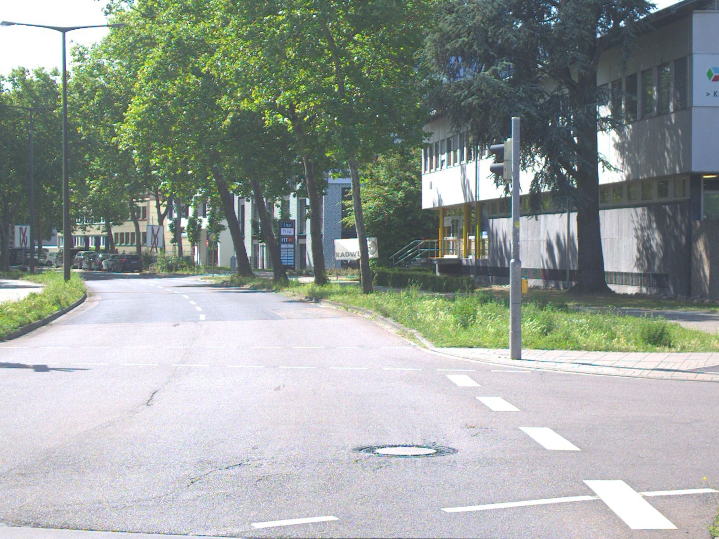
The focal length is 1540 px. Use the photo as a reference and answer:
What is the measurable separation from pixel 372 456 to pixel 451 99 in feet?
114

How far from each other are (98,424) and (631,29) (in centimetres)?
3414

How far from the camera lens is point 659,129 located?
48991 millimetres

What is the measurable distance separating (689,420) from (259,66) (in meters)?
30.5

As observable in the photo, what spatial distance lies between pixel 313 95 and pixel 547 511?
136 feet

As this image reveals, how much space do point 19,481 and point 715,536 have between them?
14.7 feet

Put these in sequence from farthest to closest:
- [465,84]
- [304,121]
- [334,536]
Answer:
1. [304,121]
2. [465,84]
3. [334,536]

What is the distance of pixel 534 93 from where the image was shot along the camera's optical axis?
43.8 meters

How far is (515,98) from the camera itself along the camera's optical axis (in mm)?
42986

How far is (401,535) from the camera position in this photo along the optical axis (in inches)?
324

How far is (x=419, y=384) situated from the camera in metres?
17.3

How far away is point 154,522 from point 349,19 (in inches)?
1438

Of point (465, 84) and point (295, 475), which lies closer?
point (295, 475)

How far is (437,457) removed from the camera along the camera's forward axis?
11.0 metres

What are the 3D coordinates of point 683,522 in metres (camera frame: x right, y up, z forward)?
(1.81, -1.41, 8.64)

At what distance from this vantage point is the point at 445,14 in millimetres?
39939

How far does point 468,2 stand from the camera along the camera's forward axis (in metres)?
47.5

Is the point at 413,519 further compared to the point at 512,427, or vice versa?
the point at 512,427

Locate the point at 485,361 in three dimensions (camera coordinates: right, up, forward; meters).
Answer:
(1.69, -1.23, 20.68)

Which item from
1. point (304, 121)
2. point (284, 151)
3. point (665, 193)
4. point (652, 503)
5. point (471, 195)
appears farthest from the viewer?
point (471, 195)

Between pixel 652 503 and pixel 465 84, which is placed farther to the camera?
pixel 465 84

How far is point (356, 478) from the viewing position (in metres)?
10.1

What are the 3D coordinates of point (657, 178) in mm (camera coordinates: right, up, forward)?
(9852, 2973, 50827)
